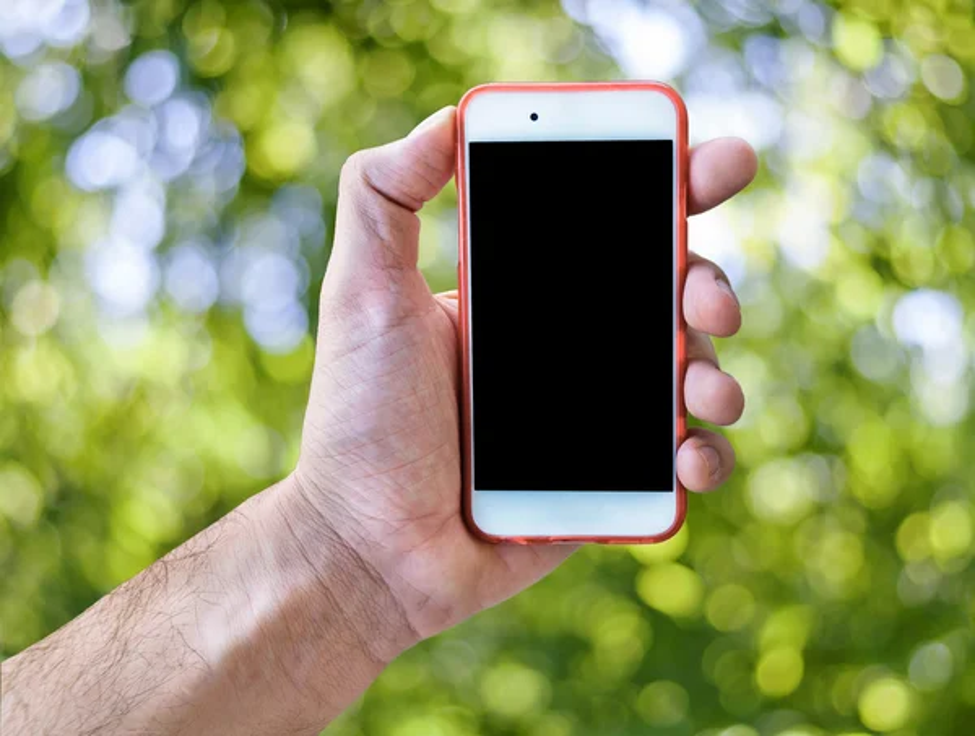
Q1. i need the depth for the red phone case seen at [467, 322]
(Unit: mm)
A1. 465 millimeters

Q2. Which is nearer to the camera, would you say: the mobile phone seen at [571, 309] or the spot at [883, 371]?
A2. The mobile phone seen at [571, 309]

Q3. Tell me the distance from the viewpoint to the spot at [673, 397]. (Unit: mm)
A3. 463 millimeters

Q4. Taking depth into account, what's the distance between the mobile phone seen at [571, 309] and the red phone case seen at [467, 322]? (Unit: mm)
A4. 34 millimeters

